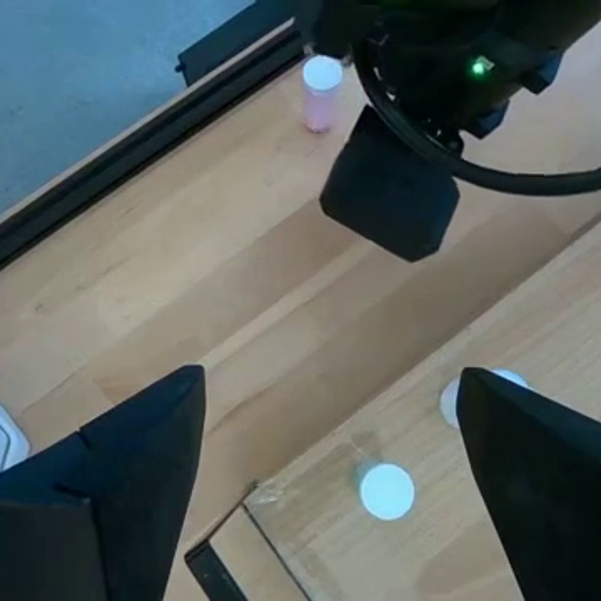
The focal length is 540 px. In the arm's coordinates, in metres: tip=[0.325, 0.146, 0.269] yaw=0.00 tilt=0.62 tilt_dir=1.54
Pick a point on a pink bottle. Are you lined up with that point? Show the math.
Pink bottle: pixel (323, 74)
Spot straight below the gripper: (290, 439)
Offset right in the image: about 0.021 m
Offset up in the image: about 0.241 m
Image right, in the arm's axes = (cos(yaw), sin(yaw)) = (cos(0.00), sin(0.00)) = (1.000, 0.000)
Image up, in the arm's axes = (-sin(yaw), cos(yaw)) = (0.000, 1.000)
Move = offset right * image right + offset up * image up = 0.021 * (1.000, 0.000) + 0.241 * (0.000, 1.000) = (0.021, 0.241) m
New position = tip + move = (0.325, 0.146) + (0.021, 0.241) = (0.346, 0.387) m
Distance to move = sqrt(0.021^2 + 0.241^2) = 0.242 m
Lined up (within 0.02 m)? 0.242 >= 0.02, so no
